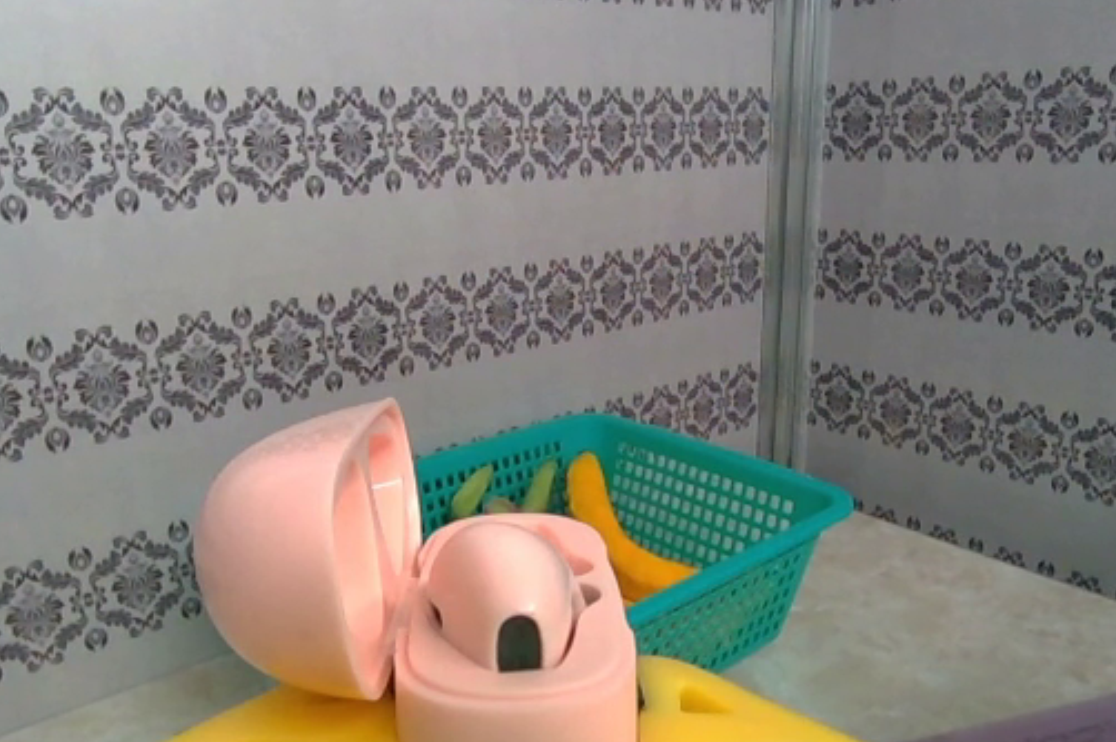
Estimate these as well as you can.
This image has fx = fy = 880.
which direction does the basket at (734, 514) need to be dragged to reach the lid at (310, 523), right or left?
Left
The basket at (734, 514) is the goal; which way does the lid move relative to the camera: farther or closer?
Farther
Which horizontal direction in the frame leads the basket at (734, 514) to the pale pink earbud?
Left
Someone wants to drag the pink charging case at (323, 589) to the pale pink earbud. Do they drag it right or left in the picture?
Right
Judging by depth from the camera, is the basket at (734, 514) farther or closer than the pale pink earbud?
Farther
